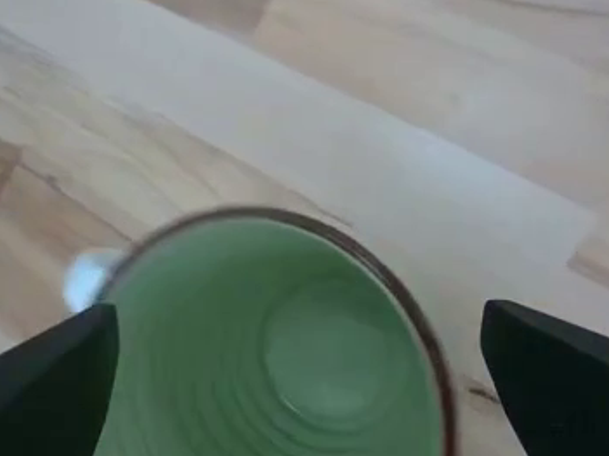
From the hand camera's perspective, the bright green ceramic mug is offset from the gripper centerline by 8 cm down.
The approach-axis offset between the TCP and the bright green ceramic mug is 6 cm.
